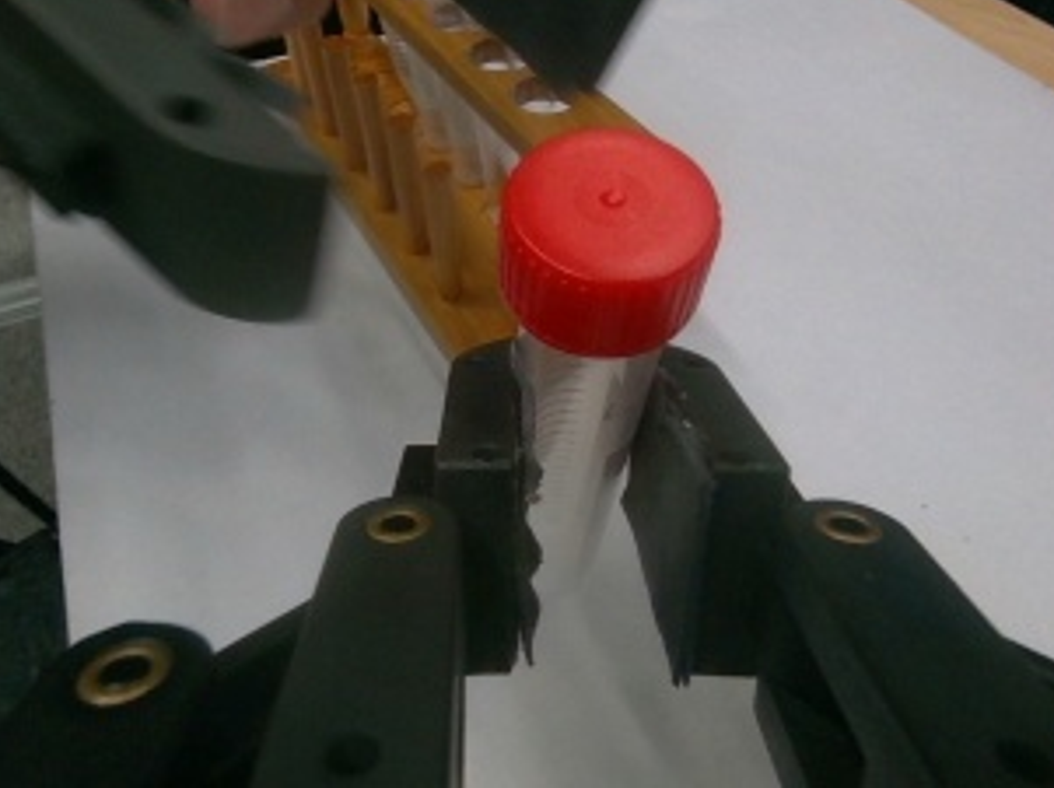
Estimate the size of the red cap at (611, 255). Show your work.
True size ~ 1.9 cm
Opposite edges: (611, 131), (611, 355)
Size in pixels = 355 - 131 = 224 px
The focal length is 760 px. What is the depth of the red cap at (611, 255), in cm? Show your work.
Distance from the camera = focal length * true size / size in pixels = 760 * 1.9 / 224 = 6.4 cm
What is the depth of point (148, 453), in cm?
26.0
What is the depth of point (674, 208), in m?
0.060
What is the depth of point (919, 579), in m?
0.061
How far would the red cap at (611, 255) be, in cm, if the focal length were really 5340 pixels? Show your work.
Distance from the camera = focal length * true size / size in pixels = 5340 * 1.9 / 224 = 45.3 cm
